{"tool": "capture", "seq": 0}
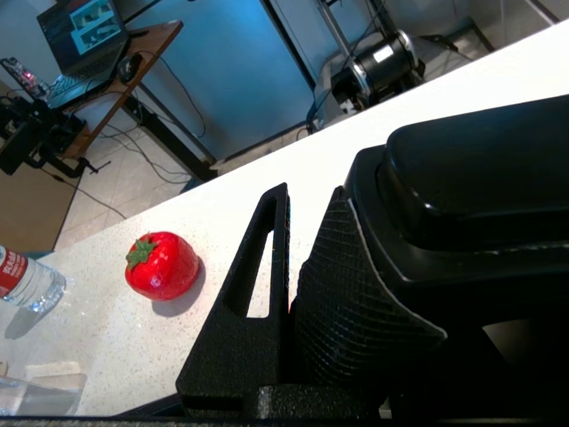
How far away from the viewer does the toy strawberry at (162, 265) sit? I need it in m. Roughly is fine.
0.4

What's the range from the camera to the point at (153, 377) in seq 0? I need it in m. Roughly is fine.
0.4

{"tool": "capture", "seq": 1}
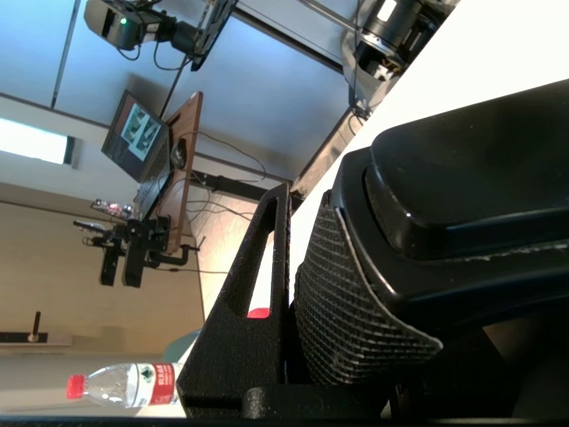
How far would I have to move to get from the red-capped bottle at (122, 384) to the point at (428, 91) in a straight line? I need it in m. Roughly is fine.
0.6

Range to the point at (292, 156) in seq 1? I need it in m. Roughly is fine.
2.0

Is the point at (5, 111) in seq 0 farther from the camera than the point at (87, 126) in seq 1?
no

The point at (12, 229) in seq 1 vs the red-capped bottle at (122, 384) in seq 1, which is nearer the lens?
red-capped bottle at (122, 384) in seq 1

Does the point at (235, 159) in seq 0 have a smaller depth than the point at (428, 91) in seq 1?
no

